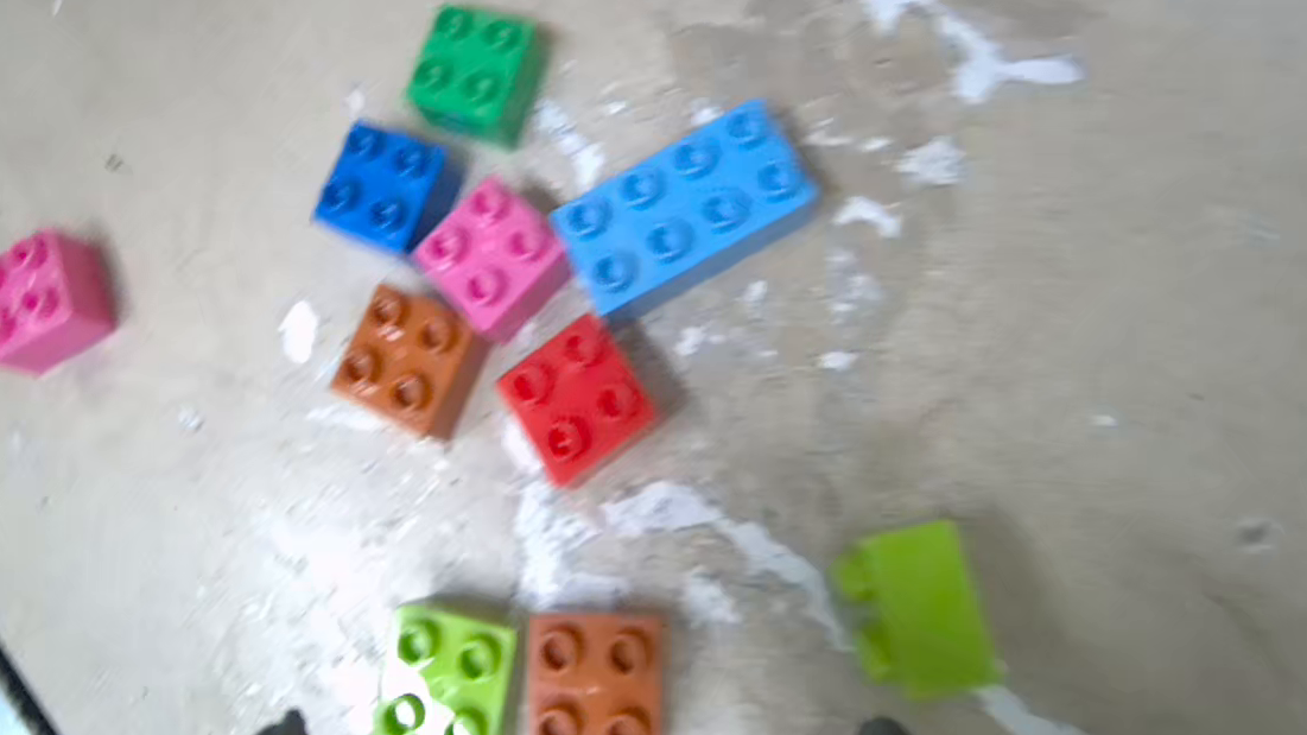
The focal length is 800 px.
1. Would shifting the green brick at pixel <921, 639> a little to the right in the picture bring it closer to the pink brick at pixel <494, 259> there?
no
2. In image coordinates where x increases rightward, what sign, positive or negative, does the horizontal displacement from the green brick at pixel <921, 639> to the pink brick at pixel <494, 259> have?
negative
